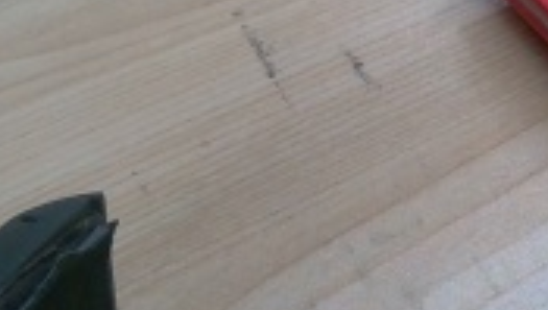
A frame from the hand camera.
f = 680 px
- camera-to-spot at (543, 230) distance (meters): 0.144
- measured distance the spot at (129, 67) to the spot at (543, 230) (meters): 0.120
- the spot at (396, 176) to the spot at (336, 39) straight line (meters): 0.049
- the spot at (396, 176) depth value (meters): 0.159
